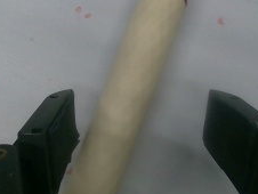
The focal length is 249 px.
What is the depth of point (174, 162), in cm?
11.7
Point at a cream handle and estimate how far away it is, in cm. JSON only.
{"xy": [130, 78], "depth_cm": 10.8}
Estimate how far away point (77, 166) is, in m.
0.097
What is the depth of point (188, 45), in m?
0.130
